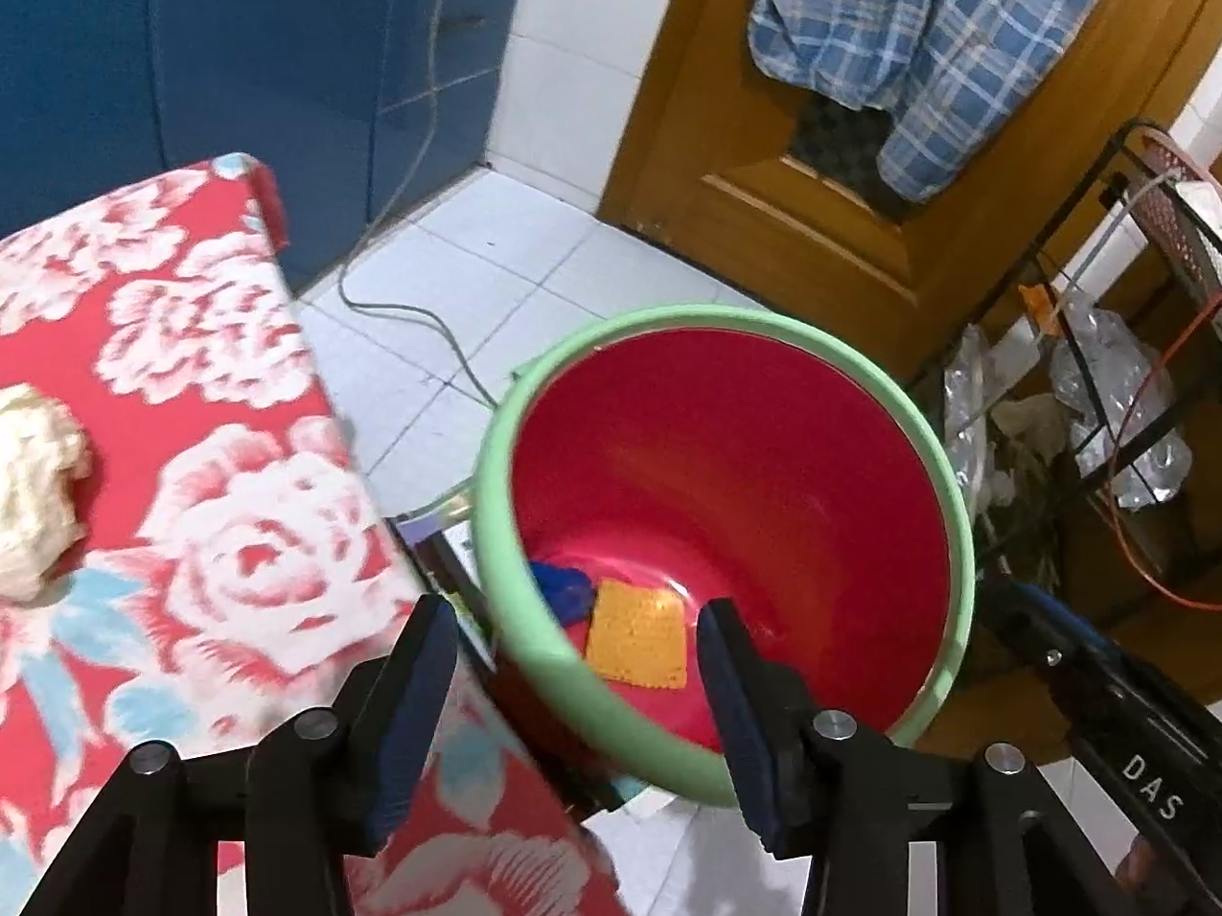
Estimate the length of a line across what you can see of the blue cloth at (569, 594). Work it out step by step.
Real size ~ 4.9 cm
Edges: (553, 564), (584, 621)
Size in pixels = sqrt((584 - 553)**2 + (621 - 564)**2) = 65 px
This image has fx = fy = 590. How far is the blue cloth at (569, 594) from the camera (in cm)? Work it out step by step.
Distance = focal length * real size / size in pixels = 590 * 4.9 / 65 = 44.5 cm
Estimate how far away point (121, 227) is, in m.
0.220
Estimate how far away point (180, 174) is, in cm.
25.1
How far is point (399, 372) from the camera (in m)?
0.888
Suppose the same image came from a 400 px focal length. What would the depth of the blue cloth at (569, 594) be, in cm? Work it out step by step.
Distance = focal length * real size / size in pixels = 400 * 4.9 / 65 = 30.2 cm
